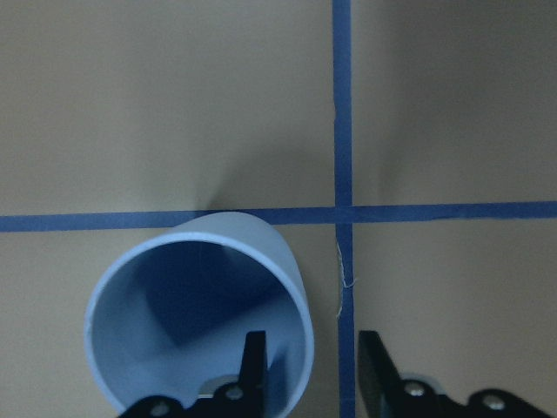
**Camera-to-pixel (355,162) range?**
about 22.5 cm

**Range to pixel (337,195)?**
about 22.9 cm

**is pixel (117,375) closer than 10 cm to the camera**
no

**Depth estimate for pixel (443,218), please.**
about 22.8 cm

